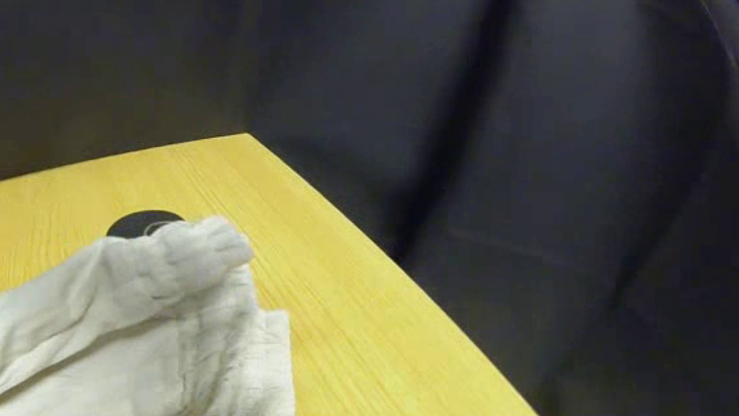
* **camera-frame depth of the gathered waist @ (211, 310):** 6.7in.
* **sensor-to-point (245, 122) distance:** 15.5in.
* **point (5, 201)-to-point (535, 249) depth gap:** 8.3in.
